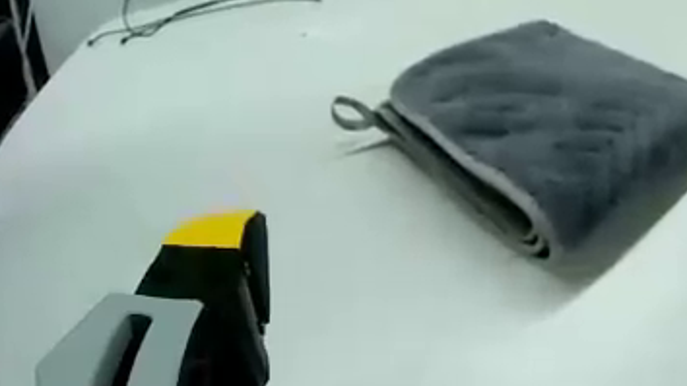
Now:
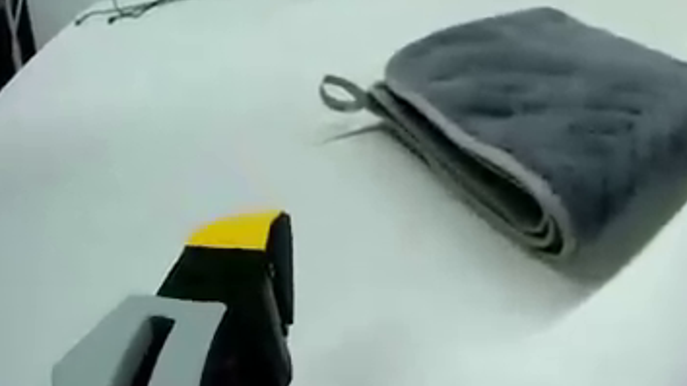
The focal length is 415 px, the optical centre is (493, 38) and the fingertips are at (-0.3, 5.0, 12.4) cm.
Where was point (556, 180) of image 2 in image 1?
[542, 195]
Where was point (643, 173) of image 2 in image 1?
[624, 185]
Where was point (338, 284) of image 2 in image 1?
[353, 294]
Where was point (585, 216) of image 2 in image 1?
[568, 226]
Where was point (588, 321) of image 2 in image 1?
[574, 319]
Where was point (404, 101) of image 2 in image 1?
[409, 122]
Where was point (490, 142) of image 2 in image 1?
[485, 161]
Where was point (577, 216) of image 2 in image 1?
[561, 226]
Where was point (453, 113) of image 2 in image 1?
[452, 133]
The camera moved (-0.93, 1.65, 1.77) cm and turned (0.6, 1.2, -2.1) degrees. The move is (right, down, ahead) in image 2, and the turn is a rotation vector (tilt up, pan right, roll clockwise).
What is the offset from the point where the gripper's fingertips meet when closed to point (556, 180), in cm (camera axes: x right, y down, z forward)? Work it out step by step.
Same point in image 1: (542, 195)
Lens distortion: small
With the camera's turn undone = (542, 195) rotated by (-0.6, -1.2, 2.1) degrees = (528, 201)
Shift in x = 528 - 556 = -28 px
Pixels from centre = 528 - 493 = 35 px
Depth = (focal length × move right - pixels from centre × move ahead) / shift = (415 × (-0.93) - 35 × 1.77) / (-28) = (-385.95 - 61.95) / (-28) = -447.9 / (-28) = 16.0 cm
Right of the camera ≈ 2.5 cm
Down from the camera ≈ 5.8 cm
Offset = (right, down, depth) - fingertips = (2.5, 5.8, 16.0) - (-0.3, 5.0, 12.4) = (2.8, 0.8, 3.6) cm
Between the fingers? no
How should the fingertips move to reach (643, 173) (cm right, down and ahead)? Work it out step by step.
Same point in image 1: (624, 185)
Lens distortion: significant, but it mostly cancels in the depth
With the camera's turn undone = (624, 185) rotated by (-0.6, -1.2, 2.1) degrees = (609, 194)
Shift in x = 609 - 643 = -34 px
Pixels from centre = 609 - 493 = 116 px
Depth = (focal length × move right - pixels from centre × move ahead) / shift = (415 × (-0.93) - 116 × 1.77) / (-34) = (-385.95 - 205.32) / (-34) = -591.27 / (-34) = 17.4 cm
Right of the camera ≈ 6.9 cm
Down from the camera ≈ 6.2 cm
Offset = (right, down, depth) - fingertips = (6.9, 6.2, 17.4) - (-0.3, 5.0, 12.4) = (7.2, 1.2, 5.0) cm
Between the fingers? no
